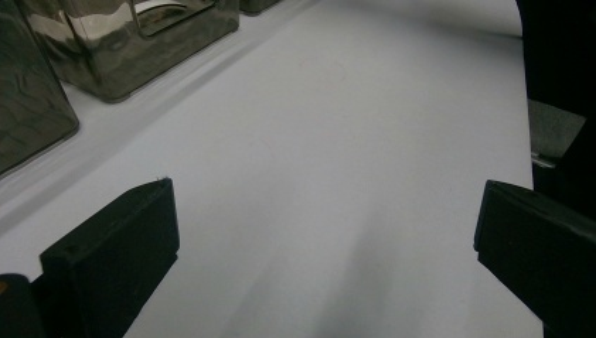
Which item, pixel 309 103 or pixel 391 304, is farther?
pixel 309 103

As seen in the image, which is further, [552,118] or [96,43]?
[552,118]

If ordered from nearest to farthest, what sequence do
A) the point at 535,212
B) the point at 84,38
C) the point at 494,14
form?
the point at 535,212
the point at 84,38
the point at 494,14

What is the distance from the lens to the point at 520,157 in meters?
0.22

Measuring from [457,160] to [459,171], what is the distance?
10 mm

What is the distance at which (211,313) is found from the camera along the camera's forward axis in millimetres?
129

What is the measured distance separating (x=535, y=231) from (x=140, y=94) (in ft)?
0.74

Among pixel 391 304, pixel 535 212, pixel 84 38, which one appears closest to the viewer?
pixel 535 212

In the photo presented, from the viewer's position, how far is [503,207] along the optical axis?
0.07 m

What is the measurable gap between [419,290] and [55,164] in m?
0.20

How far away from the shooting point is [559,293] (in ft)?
0.21

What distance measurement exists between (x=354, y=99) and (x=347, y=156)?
6.3cm

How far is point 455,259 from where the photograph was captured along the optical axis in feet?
0.52

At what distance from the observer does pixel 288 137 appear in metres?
0.20

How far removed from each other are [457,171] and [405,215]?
0.191ft

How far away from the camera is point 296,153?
7.66 inches

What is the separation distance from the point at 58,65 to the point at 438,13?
0.40 m

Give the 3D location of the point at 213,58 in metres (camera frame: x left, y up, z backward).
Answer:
(0.070, 0.091, -0.252)

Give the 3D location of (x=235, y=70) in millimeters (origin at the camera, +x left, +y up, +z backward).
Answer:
(50, 79, -246)

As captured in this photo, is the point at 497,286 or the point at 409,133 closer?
the point at 497,286

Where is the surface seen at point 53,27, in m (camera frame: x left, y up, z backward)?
(0.137, 0.079, -0.171)

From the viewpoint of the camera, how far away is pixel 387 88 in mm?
255

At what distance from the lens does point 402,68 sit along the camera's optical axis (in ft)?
0.92
